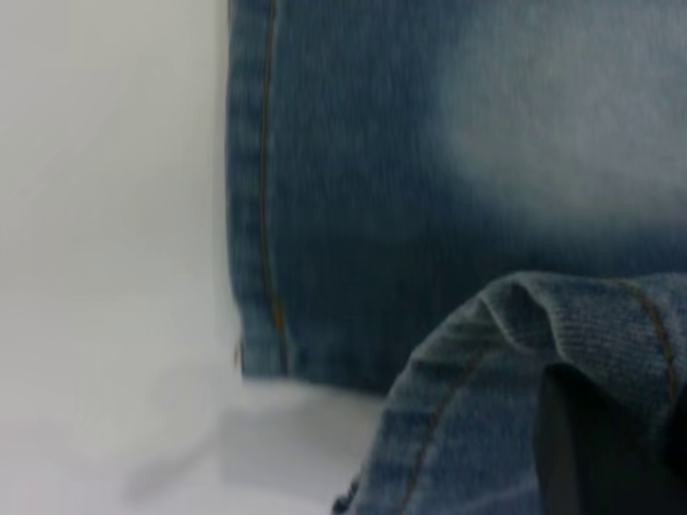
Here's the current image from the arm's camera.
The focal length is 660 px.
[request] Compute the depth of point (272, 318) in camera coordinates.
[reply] The depth at point (272, 318) is 217 millimeters.
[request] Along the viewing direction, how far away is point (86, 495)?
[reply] The distance from the camera to point (86, 495) is 207 millimeters.
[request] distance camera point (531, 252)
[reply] Measured from the camera, point (531, 252) is 201 millimeters away.
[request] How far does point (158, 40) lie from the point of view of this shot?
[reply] The range from the camera to point (158, 40) is 238 millimeters.
